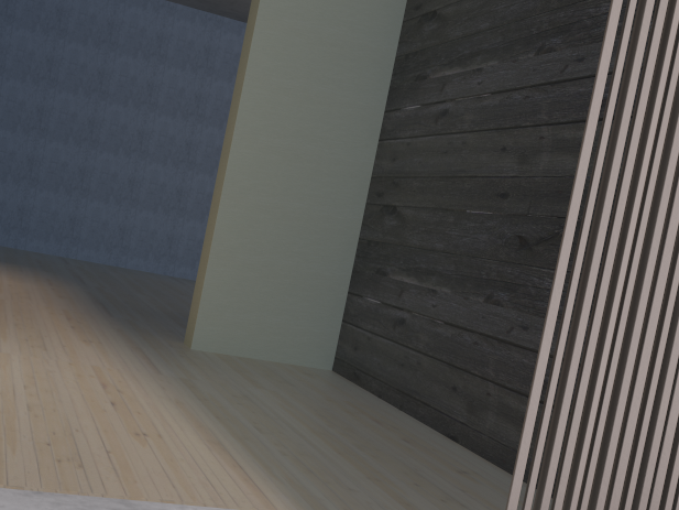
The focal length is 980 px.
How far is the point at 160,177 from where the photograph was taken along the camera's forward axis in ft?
33.4

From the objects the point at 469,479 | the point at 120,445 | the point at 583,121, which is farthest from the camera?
the point at 583,121

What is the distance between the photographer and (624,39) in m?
1.67

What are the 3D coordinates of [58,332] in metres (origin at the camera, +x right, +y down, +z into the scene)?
(-1.36, 0.37, 4.74)

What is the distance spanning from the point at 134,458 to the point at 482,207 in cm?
195

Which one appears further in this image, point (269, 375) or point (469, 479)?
point (269, 375)

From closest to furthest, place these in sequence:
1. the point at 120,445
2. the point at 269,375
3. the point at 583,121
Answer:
the point at 120,445 → the point at 583,121 → the point at 269,375

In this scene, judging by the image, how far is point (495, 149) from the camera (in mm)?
4042

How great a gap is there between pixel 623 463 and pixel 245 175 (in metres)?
3.58

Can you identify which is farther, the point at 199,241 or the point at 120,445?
the point at 199,241

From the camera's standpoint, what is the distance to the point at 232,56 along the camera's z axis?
10.3 meters

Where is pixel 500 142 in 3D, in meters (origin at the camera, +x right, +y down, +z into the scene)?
(0.66, -0.46, 4.02)

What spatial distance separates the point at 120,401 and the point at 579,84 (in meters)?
1.99

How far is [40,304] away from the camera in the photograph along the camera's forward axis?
18.6 feet

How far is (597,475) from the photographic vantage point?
69.7 inches

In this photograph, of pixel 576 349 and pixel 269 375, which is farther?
pixel 269 375

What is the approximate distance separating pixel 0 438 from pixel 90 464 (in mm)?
273

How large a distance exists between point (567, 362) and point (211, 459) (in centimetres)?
142

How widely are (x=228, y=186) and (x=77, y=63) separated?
5395 millimetres

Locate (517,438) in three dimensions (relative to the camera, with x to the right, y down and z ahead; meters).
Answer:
(0.64, 0.66, 3.48)

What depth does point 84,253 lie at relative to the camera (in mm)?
9973

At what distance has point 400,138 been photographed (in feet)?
16.5

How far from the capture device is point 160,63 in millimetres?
10078
